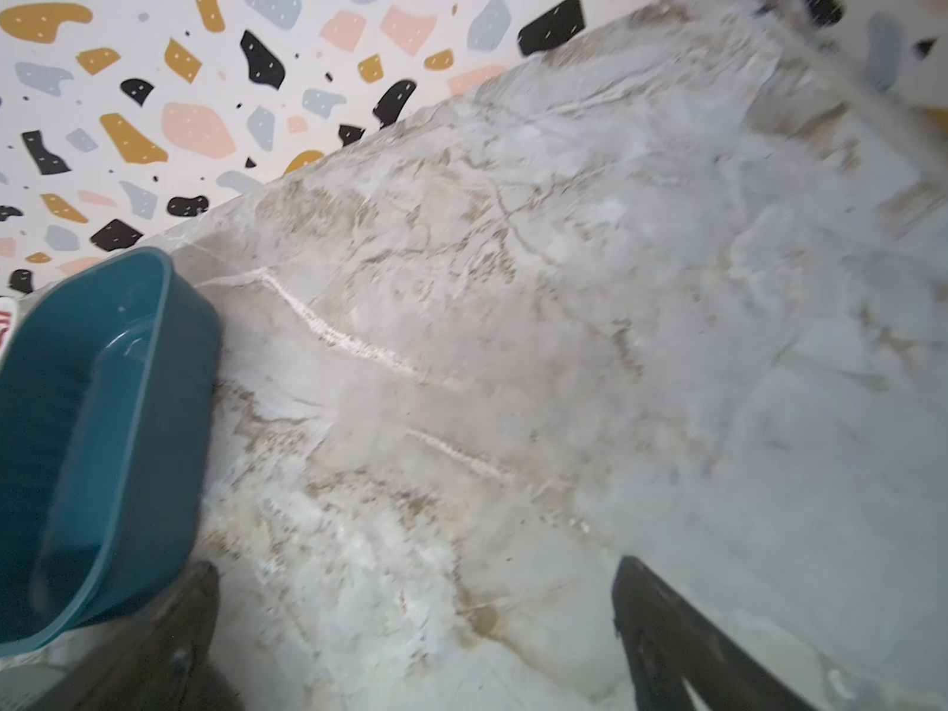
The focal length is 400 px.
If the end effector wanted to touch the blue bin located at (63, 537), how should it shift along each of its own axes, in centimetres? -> 25.6 cm to the left; 15.8 cm down; 14.6 cm forward
